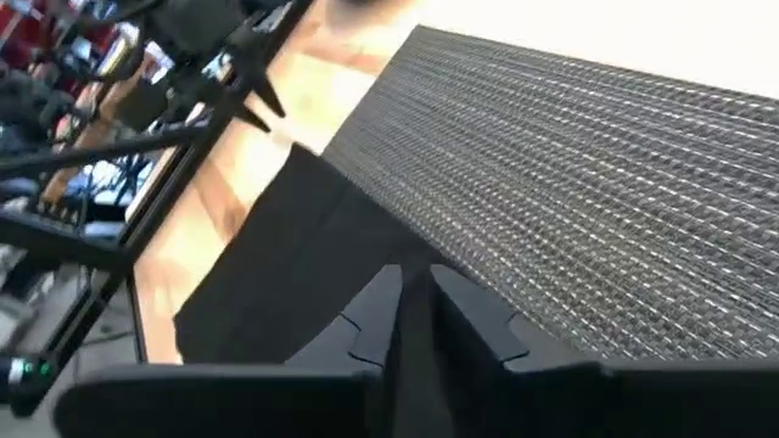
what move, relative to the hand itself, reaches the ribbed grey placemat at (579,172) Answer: That's 3.7 in to the right, 0.2 in up and 4.5 in forward.
